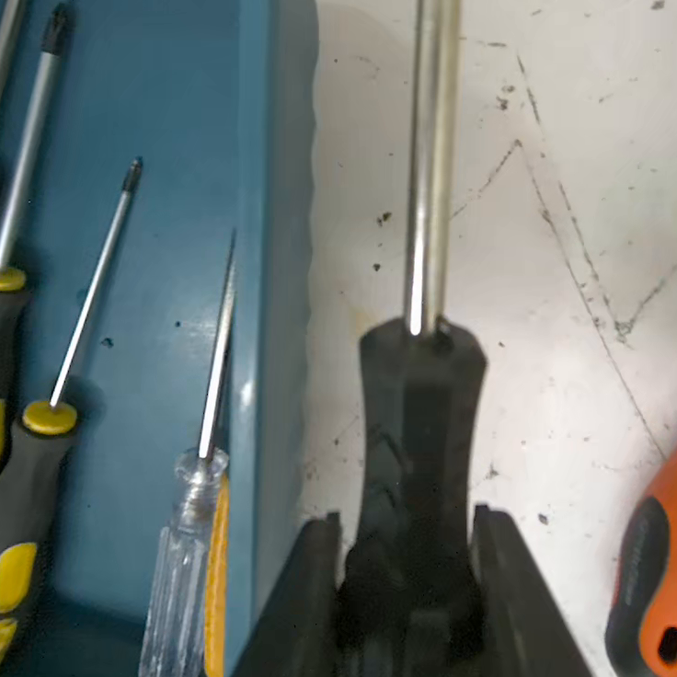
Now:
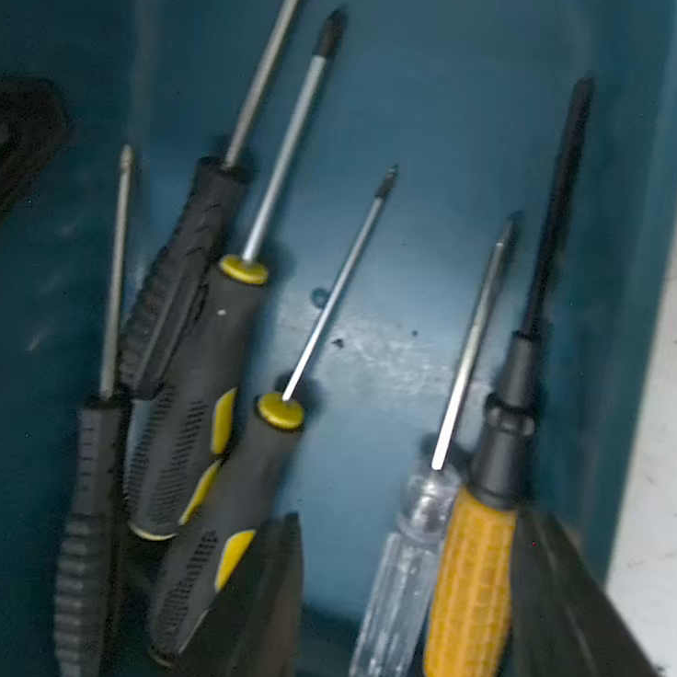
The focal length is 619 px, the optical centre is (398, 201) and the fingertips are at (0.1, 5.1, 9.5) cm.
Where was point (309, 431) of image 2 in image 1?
[90, 434]
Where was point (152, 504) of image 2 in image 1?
out of view
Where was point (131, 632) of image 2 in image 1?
out of view
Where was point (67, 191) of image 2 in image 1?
out of view
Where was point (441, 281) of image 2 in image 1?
[196, 269]
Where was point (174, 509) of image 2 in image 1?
out of view
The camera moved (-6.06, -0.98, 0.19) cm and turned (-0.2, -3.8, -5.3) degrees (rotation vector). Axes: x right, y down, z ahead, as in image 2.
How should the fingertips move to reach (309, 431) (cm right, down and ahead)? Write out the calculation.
Match in image 1: (90, 434)
Lens distortion: small
Without the rotation = (90, 434) rotated by (0.2, 3.8, 5.3) degrees = (121, 398)
Shift in x = 121 - 309 = -188 px
Pixels from centre = 121 - 398 = -277 px
Depth = (focal length * move right - pixels from centre * move ahead) / shift = (619 * (-6.06) - (-277) * 0.19) / (-188) = (-3751.14 - (-52.63)) / (-188) = -3698.51 / (-188) = 19.7 cm
Right of the camera: about -2.8 cm
Down from the camera: about 6.8 cm
From the fingertips = (right, down, depth) - fingertips = (-2.8, 6.8, 19.7) - (0.1, 5.1, 9.5) = (-2.9, 1.7, 10.2) cm
Between the fingers? no
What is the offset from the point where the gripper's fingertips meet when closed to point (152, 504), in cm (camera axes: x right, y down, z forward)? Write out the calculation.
Match in image 1: out of view, so can't triangulate
Depth: about 18.5 cm
Right of the camera: about -7.4 cm
Down from the camera: about 8.5 cm
From the fingertips = (right, down, depth) - fingertips = (-7.4, 8.5, 18.5) - (0.1, 5.1, 9.5) = (-7.5, 3.4, 9.0) cm
Between the fingers? no
